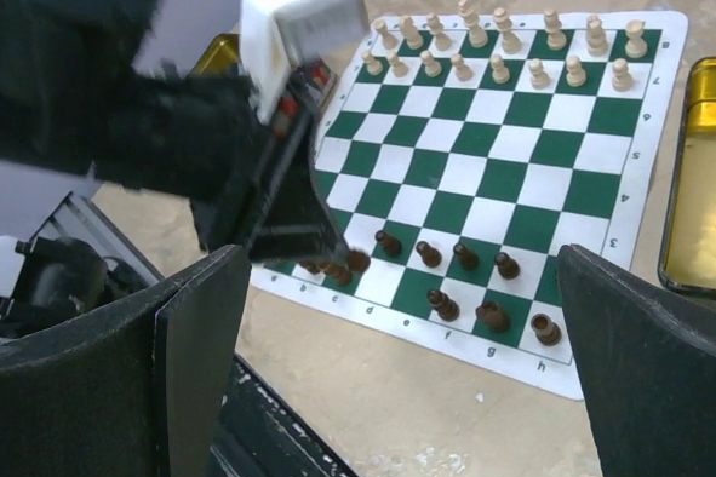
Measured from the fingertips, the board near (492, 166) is 12.5 inches away.
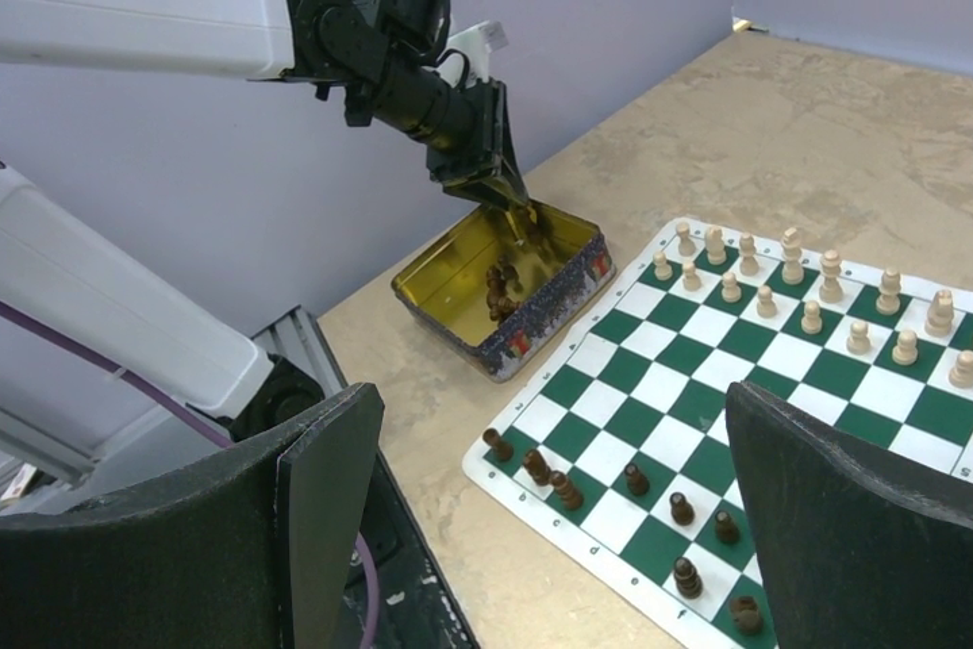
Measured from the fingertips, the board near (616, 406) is 13.5 inches away.
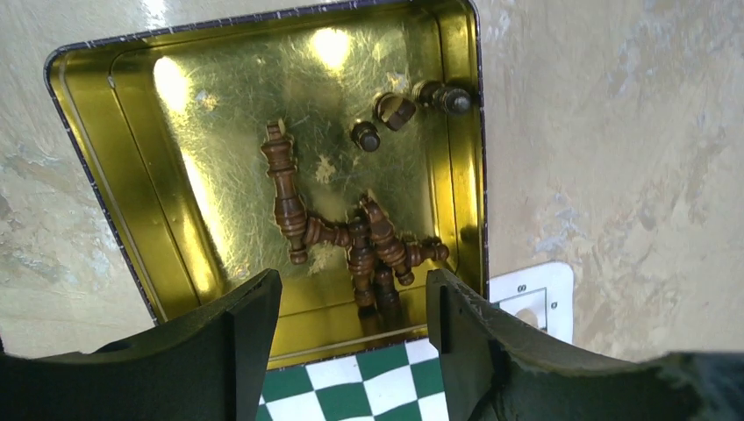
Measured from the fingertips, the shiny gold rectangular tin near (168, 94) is 5.5 inches away.
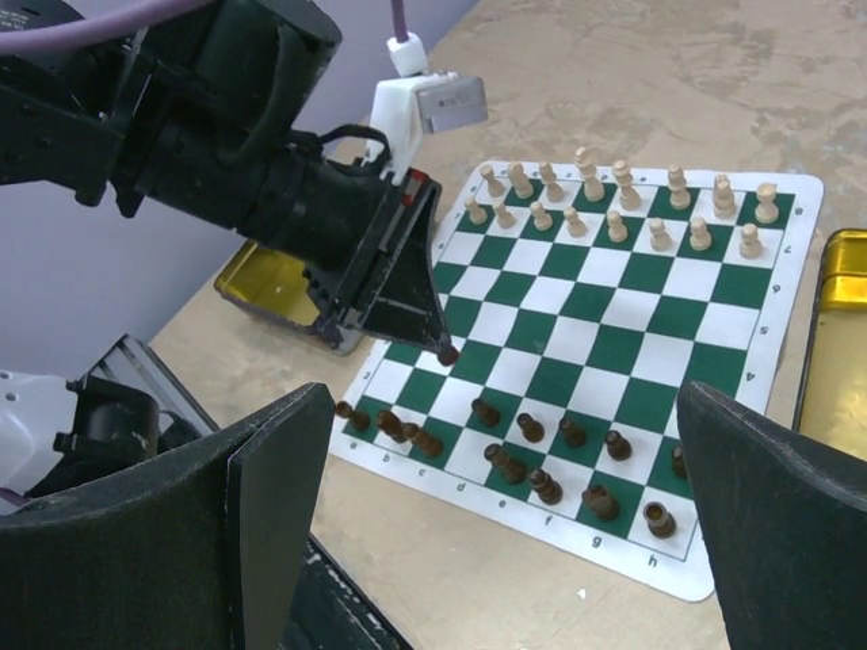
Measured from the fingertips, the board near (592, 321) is 12.9 inches away.
